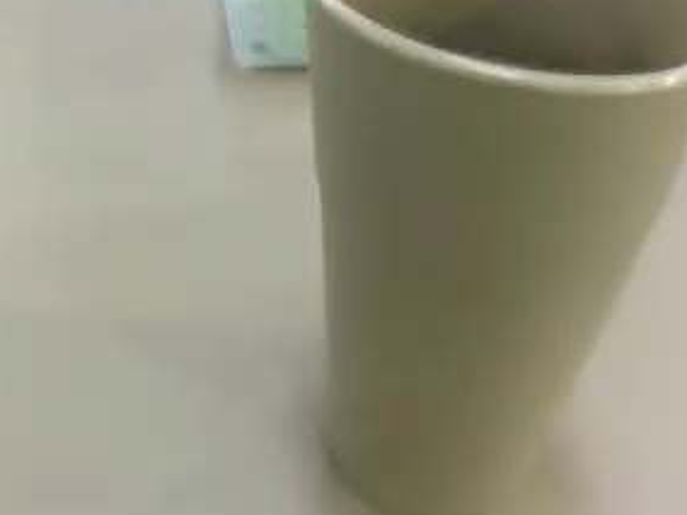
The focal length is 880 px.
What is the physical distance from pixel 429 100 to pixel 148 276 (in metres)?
0.200

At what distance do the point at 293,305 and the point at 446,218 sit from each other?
158 mm

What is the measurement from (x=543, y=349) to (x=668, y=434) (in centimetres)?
12.0

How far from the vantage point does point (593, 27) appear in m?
0.204

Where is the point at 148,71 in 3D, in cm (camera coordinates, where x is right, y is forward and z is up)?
(-9.5, 42.4, 9.4)

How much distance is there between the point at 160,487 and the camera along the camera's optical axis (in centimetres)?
25.9

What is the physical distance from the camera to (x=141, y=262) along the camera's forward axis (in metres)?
0.327

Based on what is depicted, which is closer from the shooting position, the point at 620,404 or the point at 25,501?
the point at 25,501

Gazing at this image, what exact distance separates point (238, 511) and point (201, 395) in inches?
1.81

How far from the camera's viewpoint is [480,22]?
215 millimetres

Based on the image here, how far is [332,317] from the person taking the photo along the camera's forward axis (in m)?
0.220

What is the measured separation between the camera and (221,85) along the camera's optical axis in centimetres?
41.6

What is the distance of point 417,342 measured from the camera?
194 millimetres

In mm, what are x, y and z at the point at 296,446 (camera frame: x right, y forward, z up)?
(-14, 273, -59)

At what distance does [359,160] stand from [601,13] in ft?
0.260

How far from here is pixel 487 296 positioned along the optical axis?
176mm

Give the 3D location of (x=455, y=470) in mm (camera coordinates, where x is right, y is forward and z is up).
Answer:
(31, 231, -56)

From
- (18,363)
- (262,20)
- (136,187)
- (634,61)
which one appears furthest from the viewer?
(262,20)

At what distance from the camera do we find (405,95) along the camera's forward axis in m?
0.149

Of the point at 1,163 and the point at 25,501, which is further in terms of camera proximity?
the point at 1,163

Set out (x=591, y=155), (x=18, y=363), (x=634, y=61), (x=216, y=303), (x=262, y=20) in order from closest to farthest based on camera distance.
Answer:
(x=591, y=155), (x=634, y=61), (x=18, y=363), (x=216, y=303), (x=262, y=20)

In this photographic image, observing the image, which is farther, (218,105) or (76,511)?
(218,105)

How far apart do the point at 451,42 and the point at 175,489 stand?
0.153m
